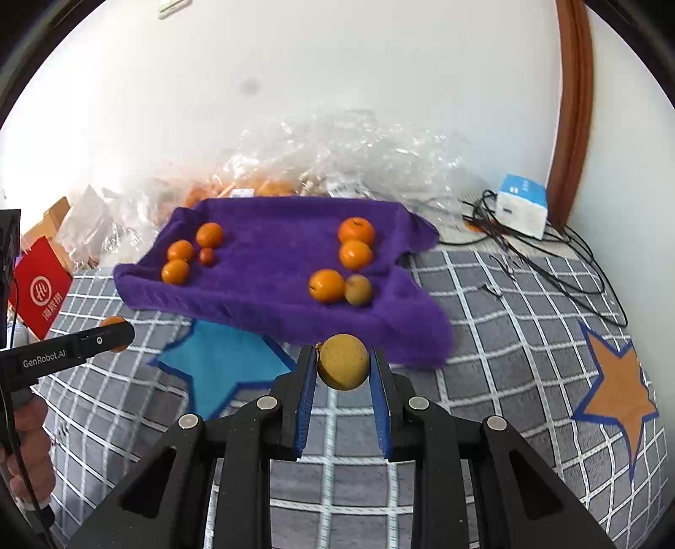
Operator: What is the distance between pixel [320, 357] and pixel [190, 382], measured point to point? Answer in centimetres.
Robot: Around 16.0 cm, point to point.
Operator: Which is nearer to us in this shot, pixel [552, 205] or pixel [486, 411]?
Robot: Going with pixel [486, 411].
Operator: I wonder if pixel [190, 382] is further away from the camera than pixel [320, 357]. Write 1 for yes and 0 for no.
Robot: 1
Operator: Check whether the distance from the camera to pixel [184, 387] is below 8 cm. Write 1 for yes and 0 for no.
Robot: 0
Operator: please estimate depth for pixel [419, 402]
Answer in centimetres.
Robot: Close to 7.8 cm.
